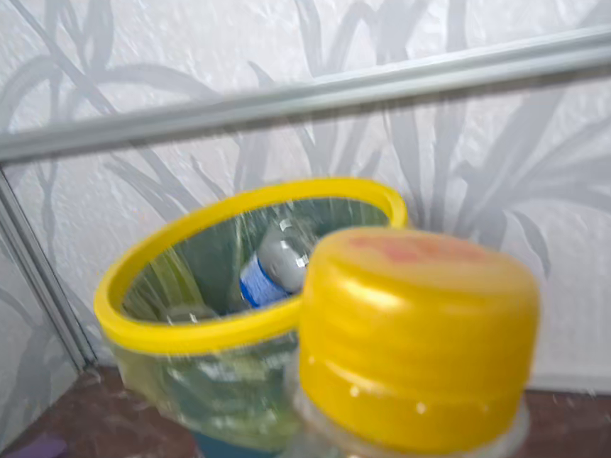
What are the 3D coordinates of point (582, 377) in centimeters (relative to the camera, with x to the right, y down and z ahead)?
(35.5, 17.9, 57.3)

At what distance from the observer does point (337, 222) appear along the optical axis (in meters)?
0.519

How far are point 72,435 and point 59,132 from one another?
422 mm

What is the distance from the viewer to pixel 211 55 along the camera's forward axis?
2.034ft

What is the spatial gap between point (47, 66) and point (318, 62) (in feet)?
1.329

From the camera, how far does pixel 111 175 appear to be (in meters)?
0.767

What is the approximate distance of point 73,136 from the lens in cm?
73.3

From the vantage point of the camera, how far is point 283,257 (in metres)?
0.454

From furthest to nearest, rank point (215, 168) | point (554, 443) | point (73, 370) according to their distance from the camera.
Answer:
point (73, 370)
point (215, 168)
point (554, 443)

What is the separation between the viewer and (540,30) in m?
0.466

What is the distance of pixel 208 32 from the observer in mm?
609

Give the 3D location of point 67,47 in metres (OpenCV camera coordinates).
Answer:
(-0.316, -0.229, 0.697)

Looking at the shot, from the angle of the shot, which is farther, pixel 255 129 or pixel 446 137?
pixel 255 129

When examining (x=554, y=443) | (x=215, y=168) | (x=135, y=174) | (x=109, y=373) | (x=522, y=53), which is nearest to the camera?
(x=522, y=53)

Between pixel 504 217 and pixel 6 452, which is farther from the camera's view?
pixel 6 452

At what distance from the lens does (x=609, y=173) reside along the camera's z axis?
0.492 m

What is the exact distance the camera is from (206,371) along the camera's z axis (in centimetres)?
33.3

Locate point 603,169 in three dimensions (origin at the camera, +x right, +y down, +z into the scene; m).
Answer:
(0.325, -0.061, 0.493)

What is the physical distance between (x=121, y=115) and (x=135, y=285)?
1.037 feet

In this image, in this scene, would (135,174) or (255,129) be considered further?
(135,174)

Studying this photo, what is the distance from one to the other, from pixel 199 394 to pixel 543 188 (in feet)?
1.379

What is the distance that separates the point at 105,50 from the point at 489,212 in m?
0.537

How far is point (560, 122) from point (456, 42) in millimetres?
137
